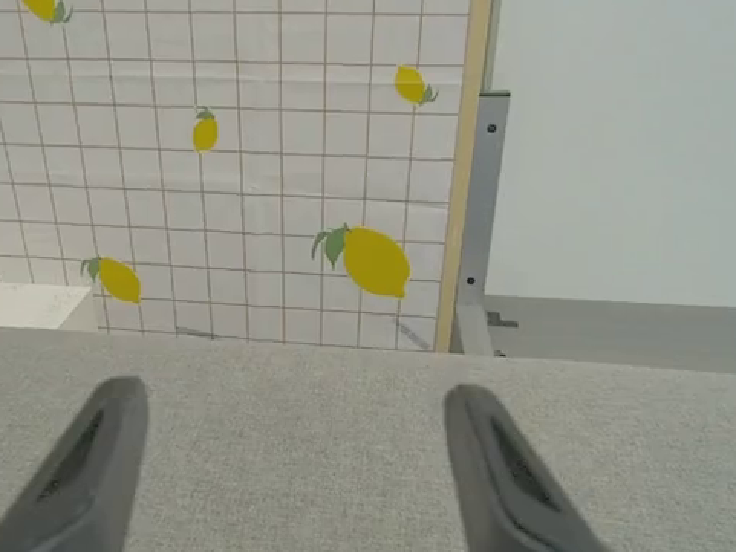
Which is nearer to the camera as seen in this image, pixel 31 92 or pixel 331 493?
pixel 331 493

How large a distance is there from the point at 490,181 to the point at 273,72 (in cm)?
35.1

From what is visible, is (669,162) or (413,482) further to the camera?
(669,162)

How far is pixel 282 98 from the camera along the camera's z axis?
2.855 feet

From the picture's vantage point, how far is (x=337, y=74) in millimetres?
856

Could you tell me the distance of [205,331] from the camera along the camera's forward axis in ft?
3.265

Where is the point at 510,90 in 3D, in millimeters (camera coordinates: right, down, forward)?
(181, -236, 1027)

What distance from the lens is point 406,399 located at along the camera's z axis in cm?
39.7

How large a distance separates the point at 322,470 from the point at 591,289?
876 millimetres

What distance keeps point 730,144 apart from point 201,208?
68.0cm

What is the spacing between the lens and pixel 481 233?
109.0 cm

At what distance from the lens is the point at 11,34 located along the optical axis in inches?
33.55

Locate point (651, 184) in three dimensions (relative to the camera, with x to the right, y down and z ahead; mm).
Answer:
(372, -118, 1069)

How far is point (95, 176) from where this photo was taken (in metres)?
0.921

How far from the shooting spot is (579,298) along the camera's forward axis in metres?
1.145

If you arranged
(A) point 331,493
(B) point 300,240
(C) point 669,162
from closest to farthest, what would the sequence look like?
1. (A) point 331,493
2. (B) point 300,240
3. (C) point 669,162

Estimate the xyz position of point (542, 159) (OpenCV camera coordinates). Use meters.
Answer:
(0.231, -0.152, 1.064)

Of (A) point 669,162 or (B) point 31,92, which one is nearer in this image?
(B) point 31,92

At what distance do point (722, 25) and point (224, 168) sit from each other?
2.041ft

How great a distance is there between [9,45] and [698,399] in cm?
80.7

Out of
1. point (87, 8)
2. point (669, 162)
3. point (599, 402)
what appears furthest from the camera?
point (669, 162)

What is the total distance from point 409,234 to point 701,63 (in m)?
0.421

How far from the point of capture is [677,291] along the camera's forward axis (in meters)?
1.131
